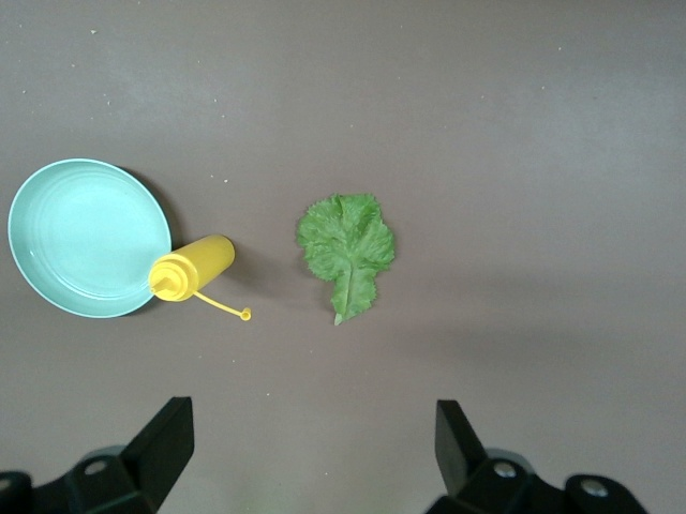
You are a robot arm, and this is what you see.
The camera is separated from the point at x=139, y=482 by 11.3 cm.
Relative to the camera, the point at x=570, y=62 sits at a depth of 48.3 cm.
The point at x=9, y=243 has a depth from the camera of 53.0 cm.
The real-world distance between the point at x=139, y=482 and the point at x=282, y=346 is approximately 45.1 cm.
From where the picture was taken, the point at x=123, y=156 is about 50.7 cm away.
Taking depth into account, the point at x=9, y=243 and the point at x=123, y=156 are 19.4 cm apart.
